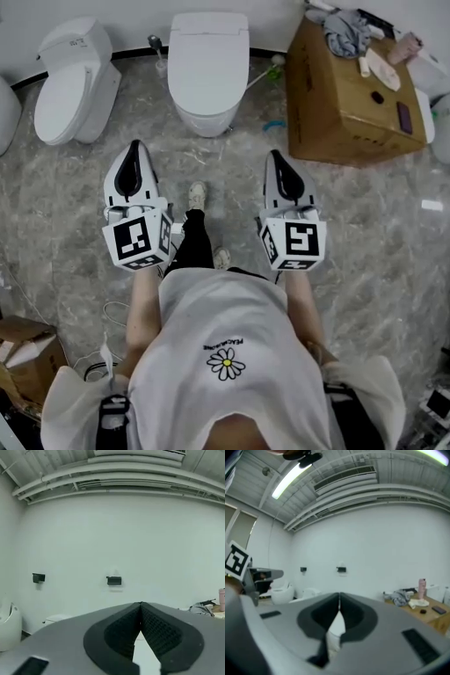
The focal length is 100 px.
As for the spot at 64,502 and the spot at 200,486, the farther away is the spot at 64,502.
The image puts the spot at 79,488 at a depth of 1.65 m.
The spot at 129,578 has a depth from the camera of 1.23 m.
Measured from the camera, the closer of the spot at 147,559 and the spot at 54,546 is the spot at 147,559.
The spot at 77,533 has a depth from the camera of 1.51 m.
